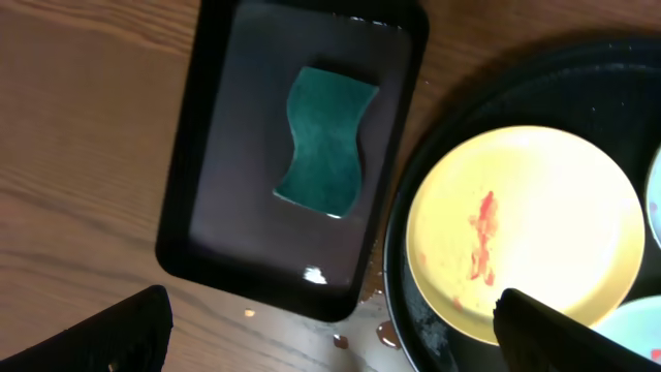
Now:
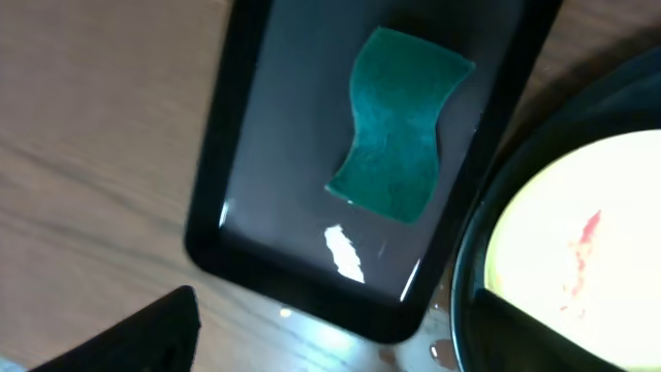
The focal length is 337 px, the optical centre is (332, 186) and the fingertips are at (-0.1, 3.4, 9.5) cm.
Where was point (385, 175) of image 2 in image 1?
[319, 179]
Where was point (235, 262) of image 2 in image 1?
[201, 267]
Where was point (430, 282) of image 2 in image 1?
[364, 266]
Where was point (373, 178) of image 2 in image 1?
[309, 182]
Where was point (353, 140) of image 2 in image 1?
[294, 153]
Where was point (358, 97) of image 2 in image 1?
[294, 119]
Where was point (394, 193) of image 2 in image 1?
[327, 193]
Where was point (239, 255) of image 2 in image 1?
[204, 262]
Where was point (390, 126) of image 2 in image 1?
[319, 140]
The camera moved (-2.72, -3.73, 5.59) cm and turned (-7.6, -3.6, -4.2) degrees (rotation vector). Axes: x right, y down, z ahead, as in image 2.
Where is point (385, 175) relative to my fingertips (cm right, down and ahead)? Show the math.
Match in image 1: (319, 179)
Lens distortion: small
With the camera's turn undone = (319, 179) rotated by (7.6, 3.6, 4.2) degrees = (342, 134)
Parallax in x = 342 - 385 = -43 px
Pixels from centre = 342 - 332 = 10 px
Depth = (focal length × move right - pixels from centre × move ahead) / parallax = (337 × (-2.72) - 10 × 5.59) / (-43) = (-916.64 - 55.9) / (-43) = -972.54 / (-43) = 22.6 cm
Right of the camera = (x - centre x) × depth / focal length = (385 - 332) × 22.6 / 337 = 3.6 cm
Down from the camera = (y - centre y) × depth / focal length = (175 - 186) × 22.6 / 337 = -0.7 cm
From the fingertips = (right, down, depth) - fingertips = (3.6, -0.7, 22.6) - (-0.1, 3.4, 9.5) = (3.7, -4.1, 13.1) cm
Would the fingertips close on that exact spot? no
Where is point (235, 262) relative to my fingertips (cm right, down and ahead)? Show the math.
Match in image 1: (201, 267)
Lens distortion: small
With the camera's turn undone = (201, 267) rotated by (7.6, 3.6, 4.2) degrees = (224, 211)
Parallax in y = 211 - 262 = -51 px
Pixels from centre = 211 - 186 = 25 px
Depth = (focal length × move down - pixels from centre × move ahead) / parallax = (337 × (-3.73) - 25 × 5.59) / (-51) = (-1257.01 - 139.75) / (-51) = -1396.76 / (-51) = 27.4 cm
Right of the camera = (x - centre x) × depth / focal length = (235 - 332) × 27.4 / 337 = -7.9 cm
Down from the camera = (y - centre y) × depth / focal length = (262 - 186) × 27.4 / 337 = 6.2 cm
From the fingertips = (right, down, depth) - fingertips = (-7.9, 6.2, 27.4) - (-0.1, 3.4, 9.5) = (-7.8, 2.8, 17.9) cm
Would the fingertips close on that exact spot? no
